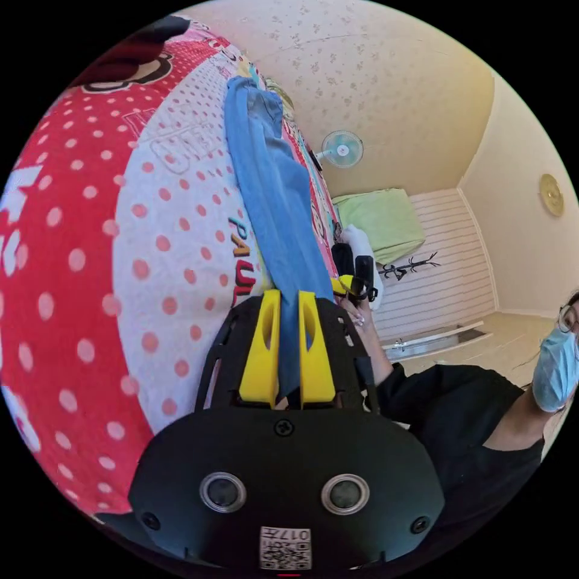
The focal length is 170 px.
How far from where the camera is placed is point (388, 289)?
238.4cm

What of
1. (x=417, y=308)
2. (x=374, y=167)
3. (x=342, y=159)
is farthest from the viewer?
(x=417, y=308)

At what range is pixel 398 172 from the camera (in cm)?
166.2

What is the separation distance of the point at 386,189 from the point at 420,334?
222.8cm

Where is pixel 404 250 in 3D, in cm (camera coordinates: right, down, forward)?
(159.2, -63.5, 204.7)

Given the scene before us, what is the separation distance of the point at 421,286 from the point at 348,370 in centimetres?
287.2

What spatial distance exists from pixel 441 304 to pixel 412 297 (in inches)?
20.27

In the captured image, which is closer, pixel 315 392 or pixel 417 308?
pixel 315 392

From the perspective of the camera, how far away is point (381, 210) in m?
2.016

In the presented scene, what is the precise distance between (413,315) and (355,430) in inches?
113.10

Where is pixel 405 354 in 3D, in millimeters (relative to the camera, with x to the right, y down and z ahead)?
(1321, 685, 1656)

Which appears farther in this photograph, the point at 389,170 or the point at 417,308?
the point at 417,308

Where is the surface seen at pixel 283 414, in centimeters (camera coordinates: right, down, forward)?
(-0.3, 4.0, 4.9)

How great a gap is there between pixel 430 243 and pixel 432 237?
0.316 ft

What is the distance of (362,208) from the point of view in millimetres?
2081

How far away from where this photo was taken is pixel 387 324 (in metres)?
2.408

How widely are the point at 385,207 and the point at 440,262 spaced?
1220 mm

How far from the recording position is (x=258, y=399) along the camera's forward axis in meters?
0.060

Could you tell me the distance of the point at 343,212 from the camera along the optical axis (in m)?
2.155

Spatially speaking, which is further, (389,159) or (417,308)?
(417,308)

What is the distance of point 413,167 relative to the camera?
1547 millimetres

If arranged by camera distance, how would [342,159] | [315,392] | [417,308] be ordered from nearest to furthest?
[315,392]
[342,159]
[417,308]

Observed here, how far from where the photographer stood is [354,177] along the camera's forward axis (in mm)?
1792
